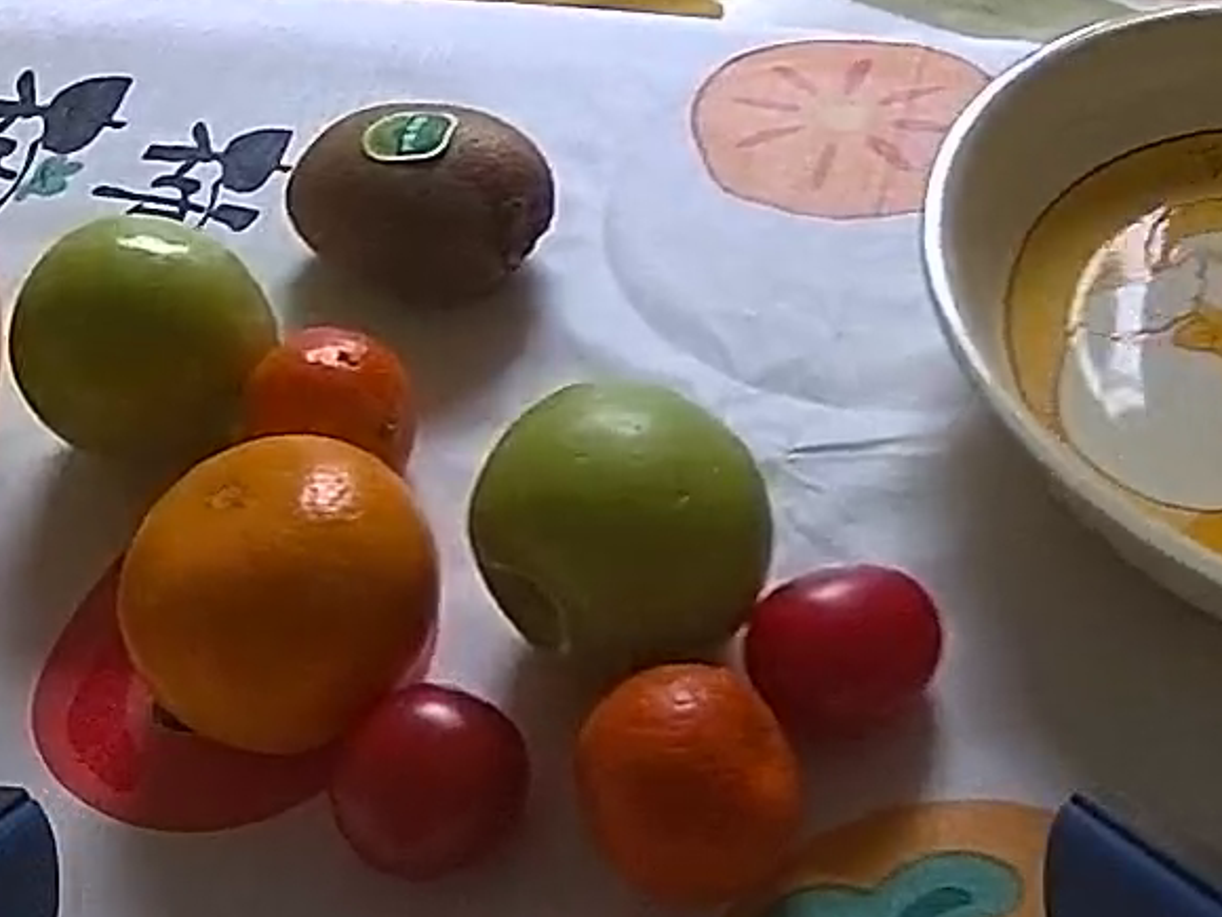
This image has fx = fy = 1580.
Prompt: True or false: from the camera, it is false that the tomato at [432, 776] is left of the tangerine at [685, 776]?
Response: false

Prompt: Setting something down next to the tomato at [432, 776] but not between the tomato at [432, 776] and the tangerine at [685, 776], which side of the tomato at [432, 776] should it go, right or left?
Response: left

